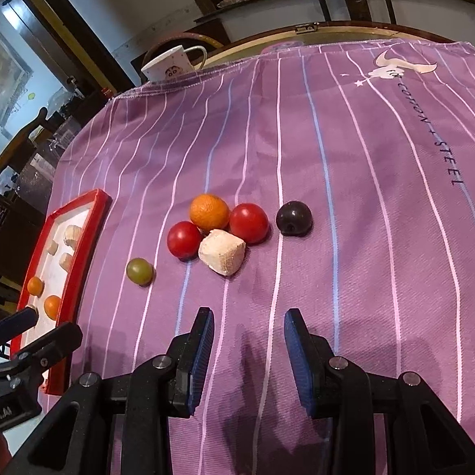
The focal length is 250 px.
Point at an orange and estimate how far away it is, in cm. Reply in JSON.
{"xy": [209, 210], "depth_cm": 20.2}
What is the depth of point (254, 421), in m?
0.136
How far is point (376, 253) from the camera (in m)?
0.160
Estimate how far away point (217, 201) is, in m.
0.206
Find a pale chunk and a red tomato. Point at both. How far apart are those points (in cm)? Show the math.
Pale chunk: at (222, 250), depth ≈ 18.2 cm
Red tomato: at (249, 221), depth ≈ 18.7 cm
Gap in the image plane ≈ 3.0 cm
Depth gap = 18.7 − 18.2 = 0.5 cm
Straight-line distance = √(gap in the image plane² + depth gap²) = √(3.0² + 0.5²) = 3.0 cm
